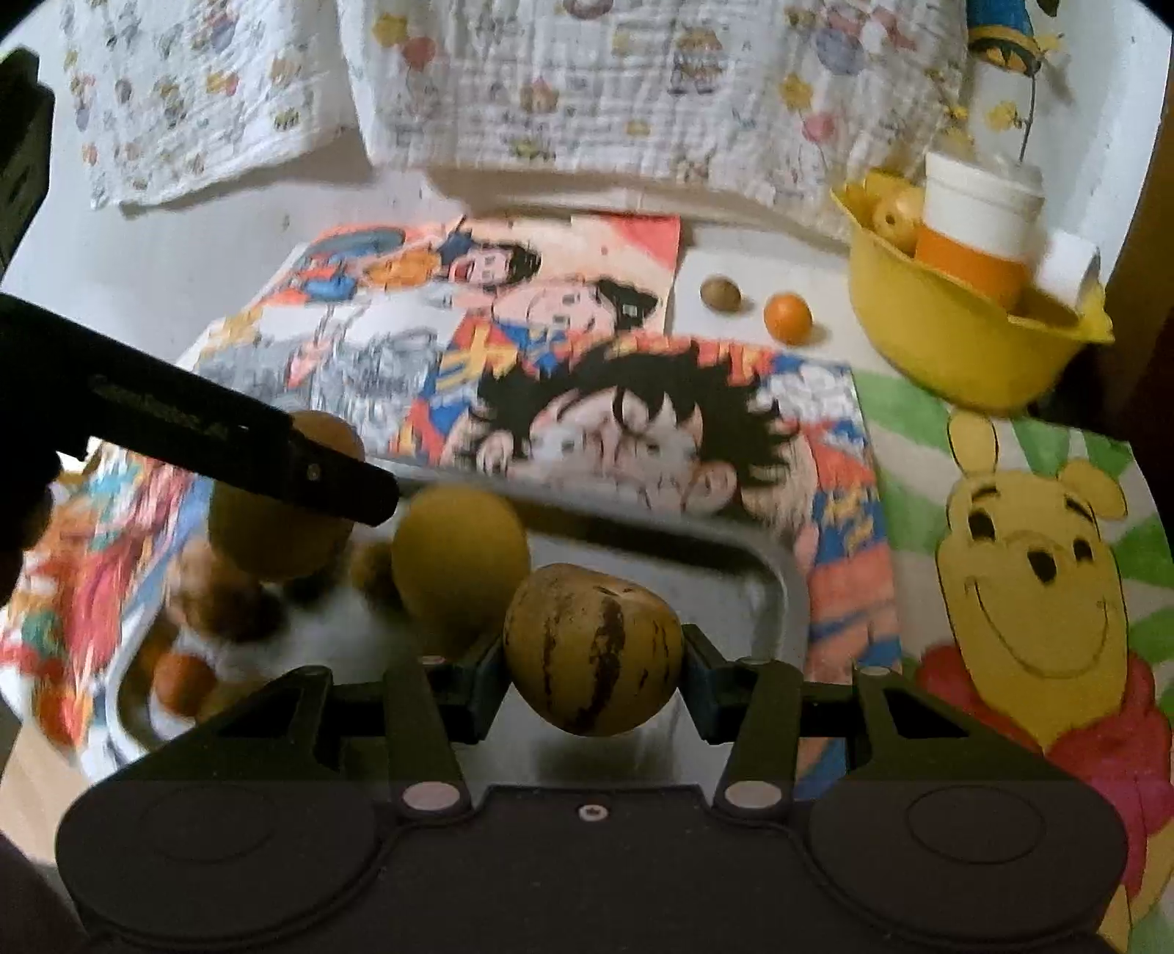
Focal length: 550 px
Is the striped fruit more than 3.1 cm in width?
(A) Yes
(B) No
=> A
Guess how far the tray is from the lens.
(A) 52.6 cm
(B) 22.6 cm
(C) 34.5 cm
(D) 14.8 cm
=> B
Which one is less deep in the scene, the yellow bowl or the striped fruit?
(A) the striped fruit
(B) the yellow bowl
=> A
